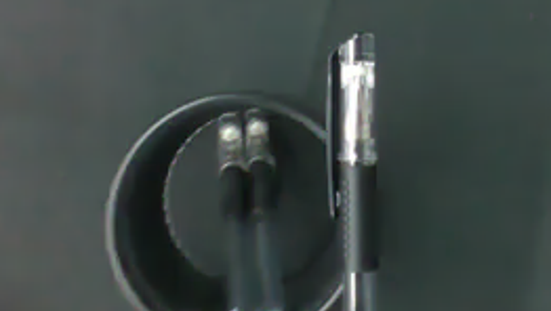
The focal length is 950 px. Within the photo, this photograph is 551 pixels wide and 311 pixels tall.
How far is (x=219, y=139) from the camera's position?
40.6cm

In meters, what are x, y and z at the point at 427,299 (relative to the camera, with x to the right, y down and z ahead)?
(0.066, 0.063, 0.415)

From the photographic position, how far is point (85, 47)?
0.417 meters

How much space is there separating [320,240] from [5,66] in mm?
153

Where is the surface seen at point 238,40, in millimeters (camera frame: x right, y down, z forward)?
(-16, -50, 416)

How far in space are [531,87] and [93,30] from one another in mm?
193

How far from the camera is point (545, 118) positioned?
0.413 m

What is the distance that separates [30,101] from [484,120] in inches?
7.72

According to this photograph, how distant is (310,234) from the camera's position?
40.7cm

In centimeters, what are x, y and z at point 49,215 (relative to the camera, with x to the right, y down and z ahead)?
(-9.5, 2.5, 41.8)

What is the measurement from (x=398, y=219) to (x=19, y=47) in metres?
0.178

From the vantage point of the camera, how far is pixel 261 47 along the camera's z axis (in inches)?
16.35

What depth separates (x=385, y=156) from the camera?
1.361 feet

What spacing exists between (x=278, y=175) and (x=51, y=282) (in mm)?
106

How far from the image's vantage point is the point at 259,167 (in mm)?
386

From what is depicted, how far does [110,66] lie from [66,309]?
0.104 m

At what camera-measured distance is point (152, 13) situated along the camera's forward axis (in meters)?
0.417

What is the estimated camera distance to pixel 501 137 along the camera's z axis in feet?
1.357
